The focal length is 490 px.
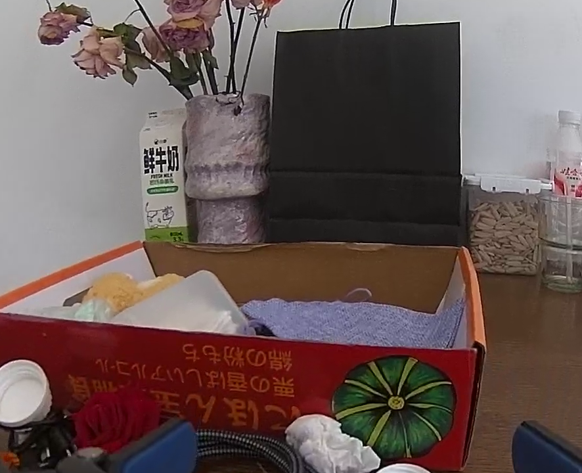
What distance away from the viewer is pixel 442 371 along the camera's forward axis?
20.8 cm

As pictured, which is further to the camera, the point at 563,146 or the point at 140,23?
the point at 140,23

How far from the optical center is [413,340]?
0.310 m

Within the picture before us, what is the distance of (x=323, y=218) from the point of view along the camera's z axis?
656mm

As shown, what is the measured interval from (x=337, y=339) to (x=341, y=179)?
1.173ft

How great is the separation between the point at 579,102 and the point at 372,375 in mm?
616

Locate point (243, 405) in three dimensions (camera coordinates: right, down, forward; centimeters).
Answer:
(-2.6, 8.7, 24.3)

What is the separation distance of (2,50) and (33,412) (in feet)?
3.436

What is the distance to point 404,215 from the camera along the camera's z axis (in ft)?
2.030

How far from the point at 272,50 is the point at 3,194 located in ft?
2.340

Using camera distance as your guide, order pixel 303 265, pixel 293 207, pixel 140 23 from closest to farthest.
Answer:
pixel 303 265, pixel 293 207, pixel 140 23

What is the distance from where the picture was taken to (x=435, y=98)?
0.579m

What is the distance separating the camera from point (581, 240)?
501mm

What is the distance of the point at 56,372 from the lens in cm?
28.1

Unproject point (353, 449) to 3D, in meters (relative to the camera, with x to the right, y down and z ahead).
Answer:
(0.028, 0.100, 0.215)

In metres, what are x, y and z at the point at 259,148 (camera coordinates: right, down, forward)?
(-0.047, -0.126, 0.696)

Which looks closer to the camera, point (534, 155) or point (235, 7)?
point (235, 7)

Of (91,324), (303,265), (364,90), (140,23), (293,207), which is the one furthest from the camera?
(140,23)

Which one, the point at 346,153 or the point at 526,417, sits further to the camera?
the point at 346,153

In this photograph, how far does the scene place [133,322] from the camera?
0.278m

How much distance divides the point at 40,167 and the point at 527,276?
0.950 m

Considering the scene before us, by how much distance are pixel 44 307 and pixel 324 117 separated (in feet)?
1.404

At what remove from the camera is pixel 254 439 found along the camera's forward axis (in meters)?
0.232
